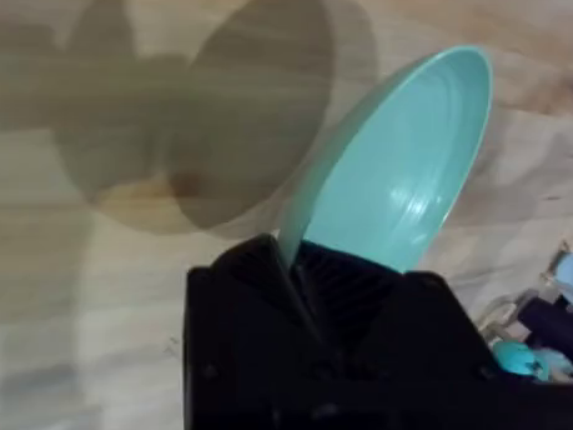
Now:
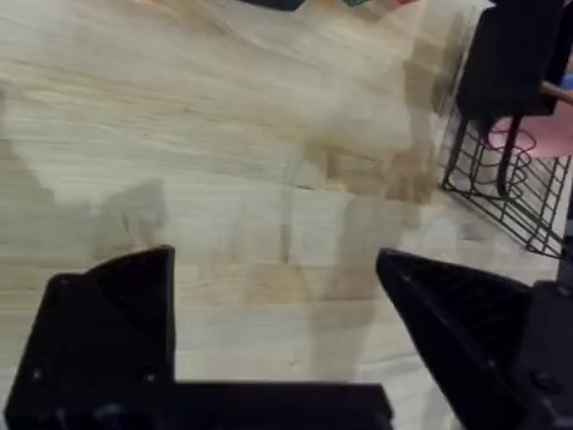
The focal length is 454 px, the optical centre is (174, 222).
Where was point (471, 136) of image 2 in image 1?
out of view
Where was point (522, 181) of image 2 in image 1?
out of view
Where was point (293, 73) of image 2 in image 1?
out of view
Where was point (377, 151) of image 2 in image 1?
[531, 53]
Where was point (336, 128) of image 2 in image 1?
[493, 13]
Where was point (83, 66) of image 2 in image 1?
out of view
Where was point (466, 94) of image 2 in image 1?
out of view
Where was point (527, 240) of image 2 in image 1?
out of view
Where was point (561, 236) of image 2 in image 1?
out of view
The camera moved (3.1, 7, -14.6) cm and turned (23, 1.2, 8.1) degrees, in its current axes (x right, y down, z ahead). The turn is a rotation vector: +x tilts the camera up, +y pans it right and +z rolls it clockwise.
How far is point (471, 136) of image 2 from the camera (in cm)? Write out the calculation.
In image 1: out of view, so can't triangulate
Depth by eye: about 69.4 cm
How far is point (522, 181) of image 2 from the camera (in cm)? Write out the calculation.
In image 1: out of view, so can't triangulate
Depth by eye: about 79.1 cm
